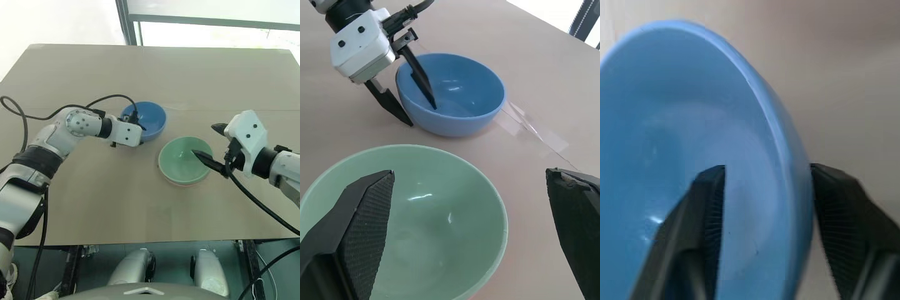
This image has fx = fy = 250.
* **viewer distance to the bowl at pixel column 669, row 124:** 14.6 cm.
* **the point at column 664, row 239 observed depth:** 6.5 cm.
* **the point at column 603, row 270 observed depth:** 13.9 cm.
* **deeper object, the point at column 762, row 234 vs the point at column 782, row 152:** The point at column 762, row 234.
* **straight-line distance the bowl at pixel column 669, row 124 to the point at column 664, row 239:** 9.3 cm.
* **the point at column 650, row 107 depth (from camera):** 13.9 cm.
